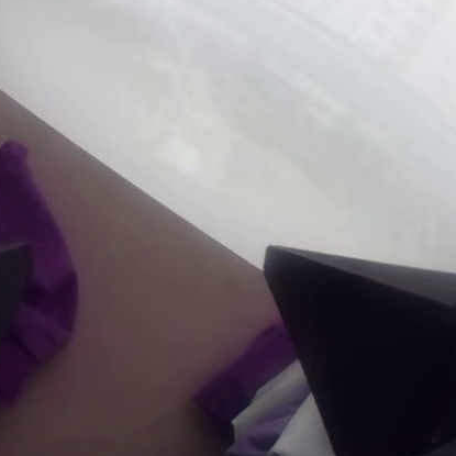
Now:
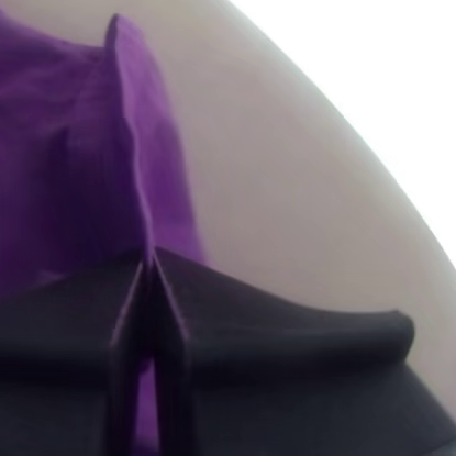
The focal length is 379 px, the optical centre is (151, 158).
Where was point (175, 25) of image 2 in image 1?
[23, 141]
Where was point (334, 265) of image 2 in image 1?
[106, 230]
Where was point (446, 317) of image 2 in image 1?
[200, 254]
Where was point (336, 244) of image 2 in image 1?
[106, 221]
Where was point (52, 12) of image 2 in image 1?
out of view
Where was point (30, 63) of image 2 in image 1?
out of view
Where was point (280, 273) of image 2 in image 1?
[77, 234]
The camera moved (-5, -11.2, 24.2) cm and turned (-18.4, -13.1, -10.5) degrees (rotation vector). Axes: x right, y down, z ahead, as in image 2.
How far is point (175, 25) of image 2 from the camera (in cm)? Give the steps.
In image 1: (23, 141)
Lens distortion: too large to triangulate
Depth by eye ≈ 20.2 cm
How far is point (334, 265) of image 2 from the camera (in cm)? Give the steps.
In image 1: (106, 230)
Lens distortion: too large to triangulate
Depth by eye ≈ 17.5 cm
